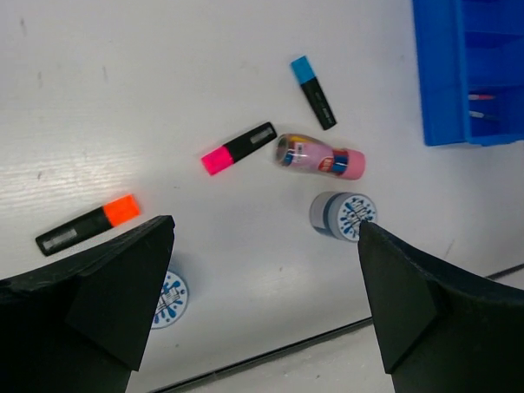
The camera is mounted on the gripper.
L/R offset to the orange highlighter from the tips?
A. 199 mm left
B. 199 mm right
A.
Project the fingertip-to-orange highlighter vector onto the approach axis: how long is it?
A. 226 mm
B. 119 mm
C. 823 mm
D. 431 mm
B.
